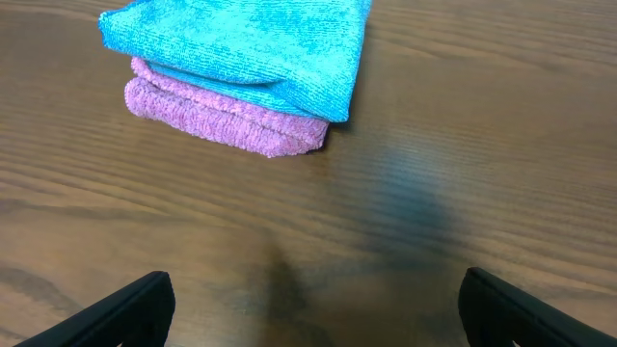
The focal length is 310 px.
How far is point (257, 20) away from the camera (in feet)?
0.69

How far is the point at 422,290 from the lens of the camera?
174 mm

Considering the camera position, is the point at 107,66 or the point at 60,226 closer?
the point at 60,226

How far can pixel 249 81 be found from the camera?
0.18 metres

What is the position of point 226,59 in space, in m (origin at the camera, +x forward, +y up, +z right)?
(0.177, 0.065, -0.048)

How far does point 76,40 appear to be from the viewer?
29.3cm

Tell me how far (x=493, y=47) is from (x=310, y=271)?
0.25m

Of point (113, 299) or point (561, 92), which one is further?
point (561, 92)

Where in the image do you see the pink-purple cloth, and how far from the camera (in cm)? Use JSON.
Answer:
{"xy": [227, 120], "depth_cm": 21.6}

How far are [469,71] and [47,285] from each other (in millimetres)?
333

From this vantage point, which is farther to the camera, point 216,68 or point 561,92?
point 561,92

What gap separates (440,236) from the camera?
190 mm

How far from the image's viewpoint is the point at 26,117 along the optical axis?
0.25 m

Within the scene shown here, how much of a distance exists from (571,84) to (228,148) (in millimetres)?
276

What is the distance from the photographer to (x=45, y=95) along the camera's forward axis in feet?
0.84

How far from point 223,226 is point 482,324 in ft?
0.50

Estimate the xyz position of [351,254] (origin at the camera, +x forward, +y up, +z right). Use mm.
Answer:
(185, -48, 24)

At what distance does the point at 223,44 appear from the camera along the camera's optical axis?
18.1 cm
